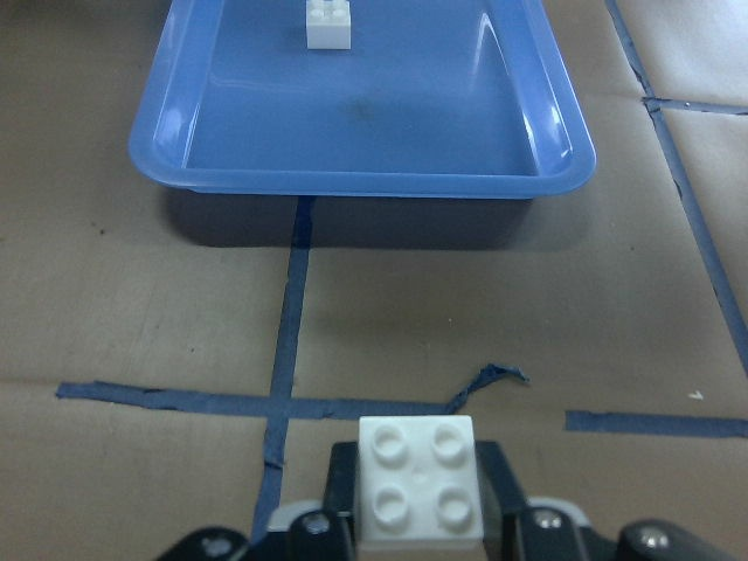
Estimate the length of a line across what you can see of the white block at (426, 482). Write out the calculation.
Actual size ≈ 2.9 cm
Opposite edges: (359, 484), (477, 481)
Size in the image = √((477 - 359)² + (484 - 481)²) = 118 px
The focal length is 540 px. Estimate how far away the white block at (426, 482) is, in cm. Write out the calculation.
Distance = focal length · actual size / size in the image = 540 · 2.9 / 118 = 13.3 cm
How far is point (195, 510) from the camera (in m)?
0.226
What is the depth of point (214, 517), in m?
0.225
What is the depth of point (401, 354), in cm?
27.1
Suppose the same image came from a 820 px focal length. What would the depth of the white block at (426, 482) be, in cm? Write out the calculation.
Distance = focal length · actual size / size in the image = 820 · 2.9 / 118 = 20.2 cm
